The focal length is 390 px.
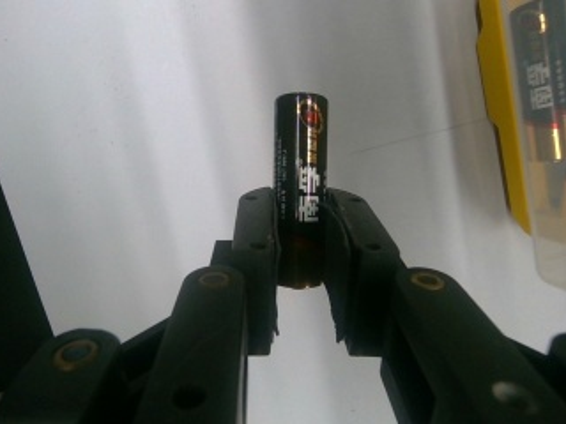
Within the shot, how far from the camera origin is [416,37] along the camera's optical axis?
9.63 inches

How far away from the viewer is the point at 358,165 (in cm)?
25.0

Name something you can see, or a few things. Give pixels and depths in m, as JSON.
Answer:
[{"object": "battery", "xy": [301, 166], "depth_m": 0.084}]

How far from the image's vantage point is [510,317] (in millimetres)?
280

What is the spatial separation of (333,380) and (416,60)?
0.723 feet

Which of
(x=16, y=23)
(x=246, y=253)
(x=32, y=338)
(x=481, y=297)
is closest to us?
(x=246, y=253)

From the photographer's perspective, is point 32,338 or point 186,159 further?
point 32,338

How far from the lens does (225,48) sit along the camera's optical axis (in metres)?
0.23

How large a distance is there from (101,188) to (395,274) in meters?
0.20

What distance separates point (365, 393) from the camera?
0.27 meters

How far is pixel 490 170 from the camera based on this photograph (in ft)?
0.86

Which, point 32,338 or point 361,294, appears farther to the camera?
point 32,338

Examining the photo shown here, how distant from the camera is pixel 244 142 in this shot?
0.780 feet

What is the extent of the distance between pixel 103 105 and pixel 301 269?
187 millimetres

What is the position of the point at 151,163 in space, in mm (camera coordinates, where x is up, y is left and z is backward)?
(30, 80, -231)

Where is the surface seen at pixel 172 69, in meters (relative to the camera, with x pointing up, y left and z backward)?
(0.085, 0.066, -0.225)

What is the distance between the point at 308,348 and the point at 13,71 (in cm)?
25.0

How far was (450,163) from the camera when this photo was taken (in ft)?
0.85
